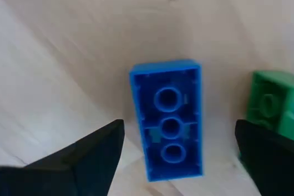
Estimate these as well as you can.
With respect to the fingers, the green block near (x=285, y=104) is located on the right.
The end effector points straight at the blue block near (x=167, y=121) after shifting 1 cm left and 1 cm up.
Going by the hand-eye camera, the hand must shift toward the green block near (x=285, y=104) up.
